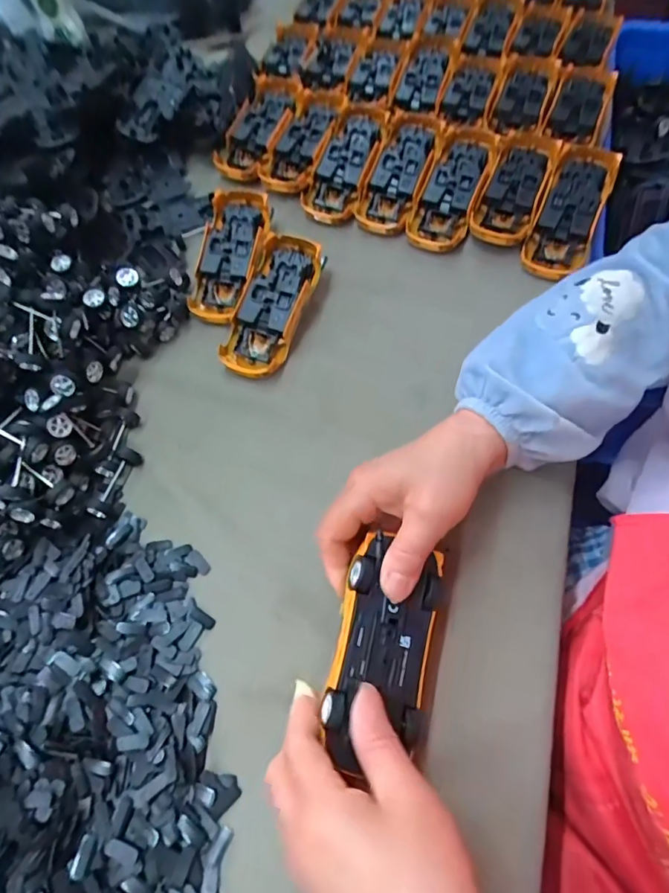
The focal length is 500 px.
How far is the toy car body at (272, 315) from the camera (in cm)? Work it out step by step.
Edges: (304, 239), (243, 377)
Physical span: about 13.1 cm
Apparent span = sqrt((304 - 243)^2 + (377 - 239)^2) = 151 px
Distance from the camera = focal length * physical span / apparent span = 500 * 13.1 / 151 = 43.4 cm
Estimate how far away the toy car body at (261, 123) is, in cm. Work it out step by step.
Edges: (281, 78), (228, 178)
Physical span: about 12.3 cm
Apparent span = sqrt((281 - 228)^2 + (178 - 78)^2) = 113 px
Distance from the camera = focal length * physical span / apparent span = 500 * 12.3 / 113 = 54.4 cm
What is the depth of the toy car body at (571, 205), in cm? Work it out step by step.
Edges: (592, 147), (546, 280)
Physical span: about 12.8 cm
Apparent span = sqrt((592 - 546)^2 + (280 - 147)^2) = 141 px
Distance from the camera = focal length * physical span / apparent span = 500 * 12.8 / 141 = 45.4 cm
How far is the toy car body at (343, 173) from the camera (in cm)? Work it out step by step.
Edges: (366, 108), (321, 223)
Physical span: about 12.3 cm
Apparent span = sqrt((366 - 321)^2 + (223 - 108)^2) = 123 px
Distance from the camera = focal length * physical span / apparent span = 500 * 12.3 / 123 = 50.0 cm
